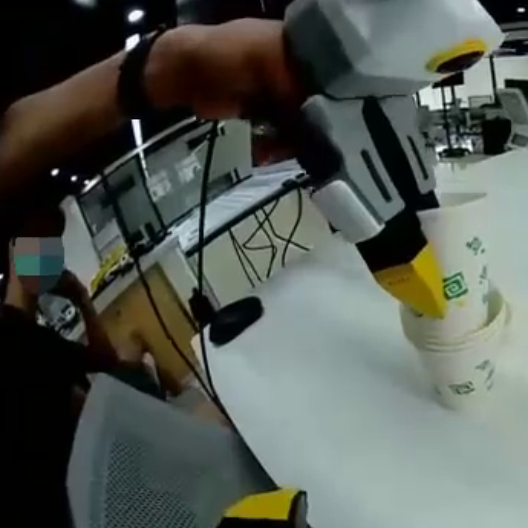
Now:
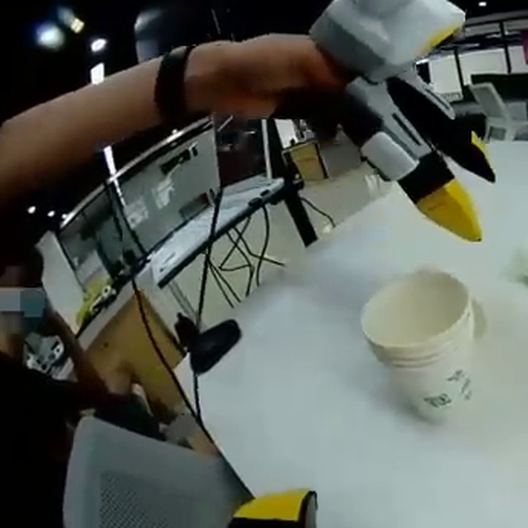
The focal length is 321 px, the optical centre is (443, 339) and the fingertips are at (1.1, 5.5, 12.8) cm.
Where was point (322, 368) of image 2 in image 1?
[342, 351]
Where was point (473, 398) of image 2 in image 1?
[494, 391]
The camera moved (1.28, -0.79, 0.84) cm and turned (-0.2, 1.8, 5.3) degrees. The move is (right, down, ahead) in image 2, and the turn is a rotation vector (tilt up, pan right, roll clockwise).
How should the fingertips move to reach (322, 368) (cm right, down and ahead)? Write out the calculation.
In image 1: (342, 351)
Lens distortion: too large to triangulate
Depth: about 33.1 cm
Right of the camera: about -13.2 cm
Down from the camera: about 3.2 cm
Offset = (right, down, depth) - fingertips = (-13.2, 3.2, 33.1) - (1.1, 5.5, 12.8) = (-14.3, -2.3, 20.3) cm
Between the fingers? no
